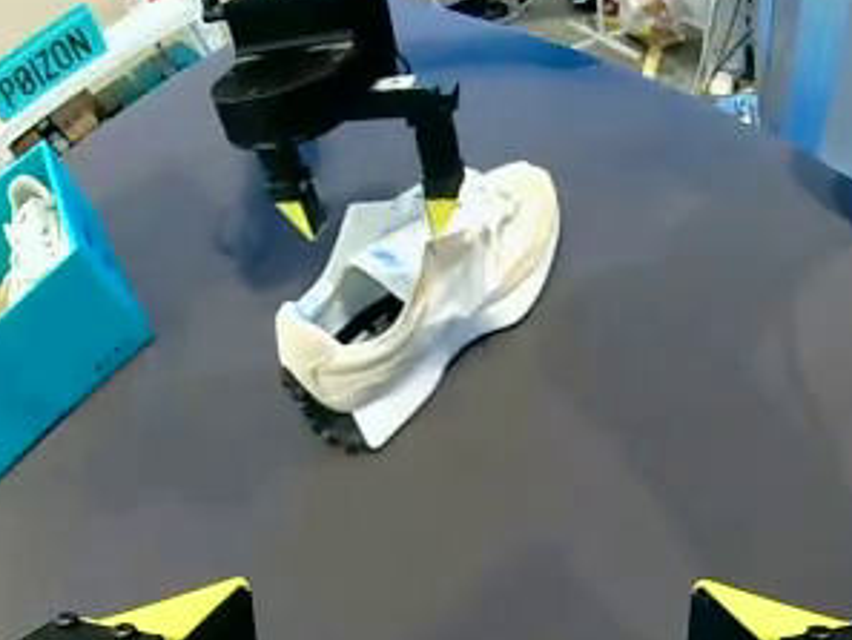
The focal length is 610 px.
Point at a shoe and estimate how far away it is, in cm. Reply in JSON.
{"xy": [377, 348], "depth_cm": 40.1}
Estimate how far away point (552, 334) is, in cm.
48.4
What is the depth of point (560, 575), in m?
0.376
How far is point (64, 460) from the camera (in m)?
0.493
